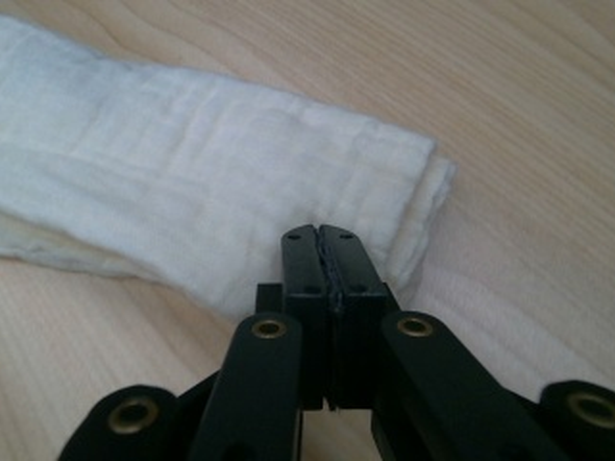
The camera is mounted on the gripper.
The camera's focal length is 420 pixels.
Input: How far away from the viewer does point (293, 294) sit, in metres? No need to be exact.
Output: Point (293, 294) is at a depth of 0.07 m.
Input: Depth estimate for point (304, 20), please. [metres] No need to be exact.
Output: Point (304, 20) lies at roughly 0.16 m from the camera.
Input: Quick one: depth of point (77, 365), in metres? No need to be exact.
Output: The depth of point (77, 365) is 0.11 m.
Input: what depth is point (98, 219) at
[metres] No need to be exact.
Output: Measured from the camera, point (98, 219) is 0.11 m away.
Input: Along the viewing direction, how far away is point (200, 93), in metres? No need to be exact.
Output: From where the picture was taken, point (200, 93) is about 0.12 m away.
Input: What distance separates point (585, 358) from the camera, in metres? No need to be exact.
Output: The range from the camera to point (585, 358) is 0.11 m.
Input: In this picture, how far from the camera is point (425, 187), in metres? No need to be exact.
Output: The z-distance from the camera to point (425, 187) is 0.10 m.
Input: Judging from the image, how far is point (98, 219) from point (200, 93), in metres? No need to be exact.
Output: From point (98, 219) to point (200, 93) it is 0.05 m.
